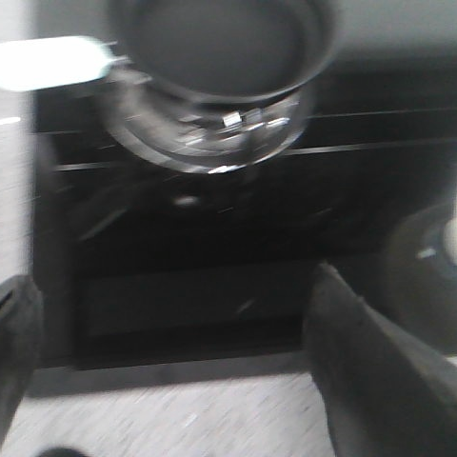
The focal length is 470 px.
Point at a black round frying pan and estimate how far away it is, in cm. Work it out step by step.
Location: (208, 51)
Opposite edges: (124, 51), (331, 51)
Apparent span = 331 − 124 = 207 px
Real span ≈ 14.1 cm
Distance = focal length × real span ÷ apparent span = 470 × 14.1 ÷ 207 = 32.0 cm
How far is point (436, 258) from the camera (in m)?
0.342
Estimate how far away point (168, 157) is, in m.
0.366
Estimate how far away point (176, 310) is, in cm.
31.7
